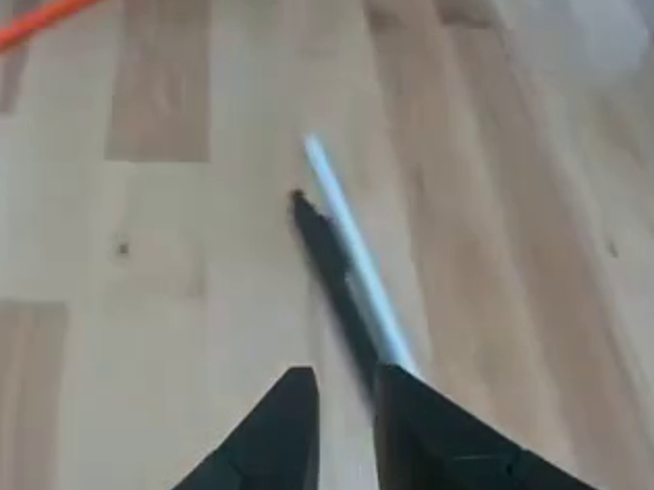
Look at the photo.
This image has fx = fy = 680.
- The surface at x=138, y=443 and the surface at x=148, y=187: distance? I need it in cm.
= 11.5
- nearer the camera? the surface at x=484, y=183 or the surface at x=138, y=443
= surface at x=138, y=443
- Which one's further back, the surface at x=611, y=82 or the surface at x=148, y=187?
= surface at x=611, y=82
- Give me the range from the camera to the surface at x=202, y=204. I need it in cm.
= 29.0
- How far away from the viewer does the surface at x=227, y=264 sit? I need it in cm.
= 27.4
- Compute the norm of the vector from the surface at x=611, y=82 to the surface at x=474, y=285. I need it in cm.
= 17.7
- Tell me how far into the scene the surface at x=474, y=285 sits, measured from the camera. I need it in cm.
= 28.8
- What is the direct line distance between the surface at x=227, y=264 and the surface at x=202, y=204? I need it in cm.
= 3.3
